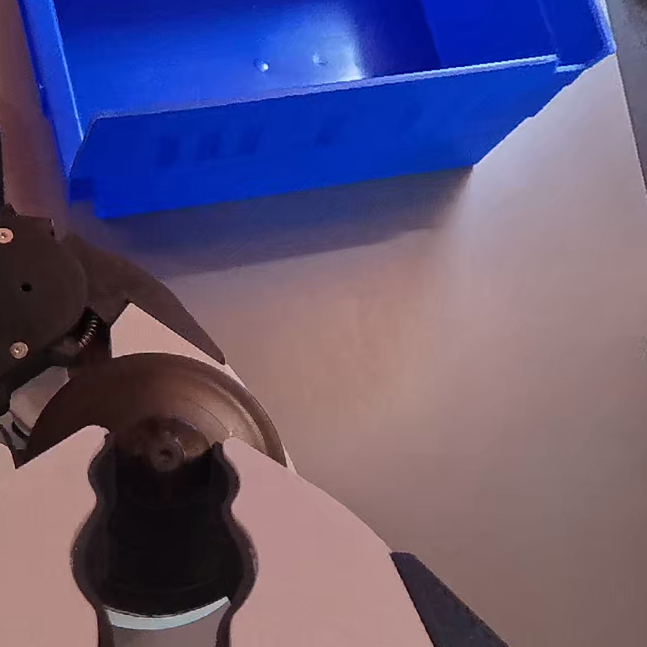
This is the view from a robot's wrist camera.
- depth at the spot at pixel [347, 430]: 39.4 cm
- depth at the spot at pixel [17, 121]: 40.4 cm
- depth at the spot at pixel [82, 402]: 14.2 cm
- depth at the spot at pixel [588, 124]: 55.6 cm
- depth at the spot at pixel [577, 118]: 55.5 cm
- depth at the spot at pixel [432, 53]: 53.6 cm
